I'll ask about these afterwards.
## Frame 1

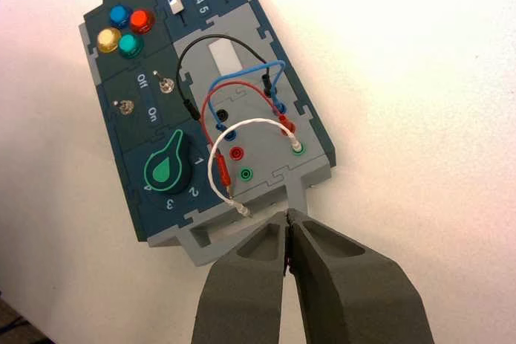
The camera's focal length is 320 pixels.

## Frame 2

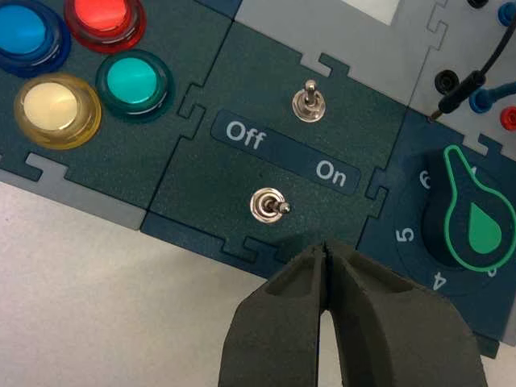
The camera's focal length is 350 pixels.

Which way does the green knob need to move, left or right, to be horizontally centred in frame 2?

left

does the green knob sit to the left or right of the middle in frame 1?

left

